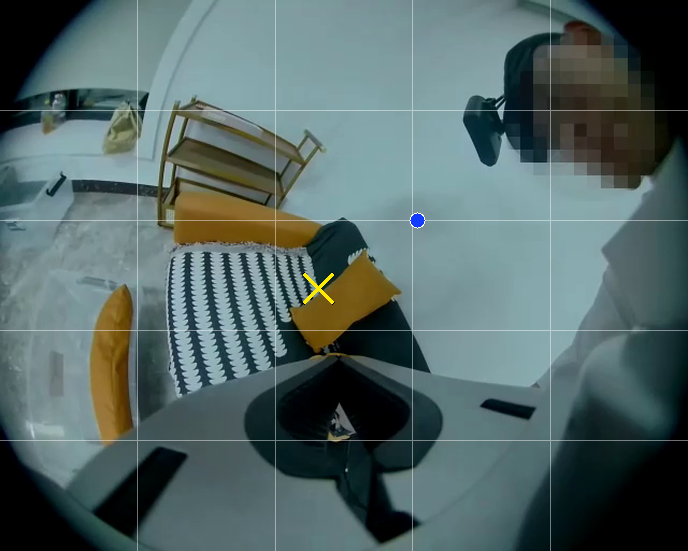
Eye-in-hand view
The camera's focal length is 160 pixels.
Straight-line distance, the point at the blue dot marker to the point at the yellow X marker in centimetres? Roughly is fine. About 53 cm.
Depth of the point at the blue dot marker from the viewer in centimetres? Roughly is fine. Close to 62 cm.
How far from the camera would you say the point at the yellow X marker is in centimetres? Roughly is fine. 74 cm from the camera.
